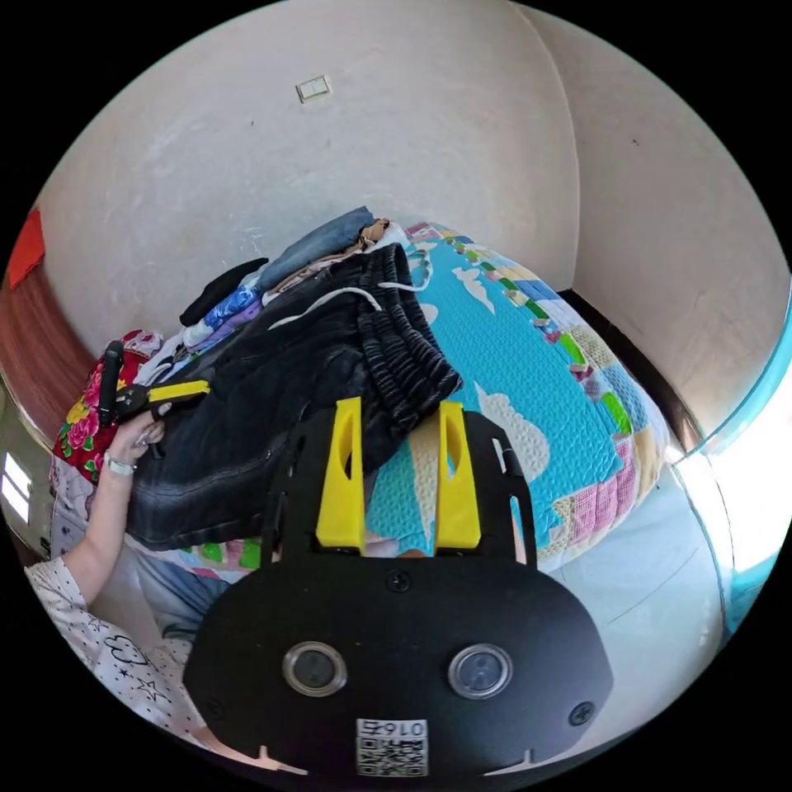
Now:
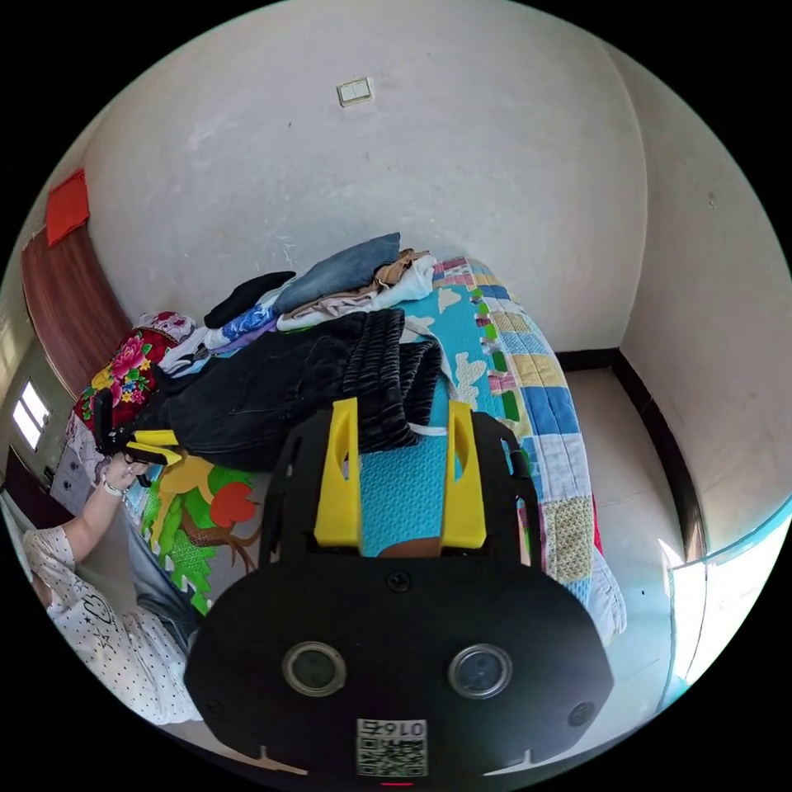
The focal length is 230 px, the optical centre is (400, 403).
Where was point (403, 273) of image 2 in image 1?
[384, 230]
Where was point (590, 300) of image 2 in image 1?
[538, 247]
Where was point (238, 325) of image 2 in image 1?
[223, 309]
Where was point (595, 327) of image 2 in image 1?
[547, 270]
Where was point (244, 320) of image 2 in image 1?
[229, 303]
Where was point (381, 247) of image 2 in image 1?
[356, 216]
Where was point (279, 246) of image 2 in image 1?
[246, 238]
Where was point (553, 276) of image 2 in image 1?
[502, 230]
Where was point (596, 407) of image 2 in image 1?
hidden
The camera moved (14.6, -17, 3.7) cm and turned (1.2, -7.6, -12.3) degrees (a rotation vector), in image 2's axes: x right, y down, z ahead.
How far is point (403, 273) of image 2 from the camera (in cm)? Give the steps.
Match in image 1: (384, 230)
Lens distortion: too large to triangulate
Estimated depth ~ 60.4 cm
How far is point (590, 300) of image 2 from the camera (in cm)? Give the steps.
Match in image 1: (538, 247)
Lens distortion: too large to triangulate
Estimated depth ~ 98.5 cm
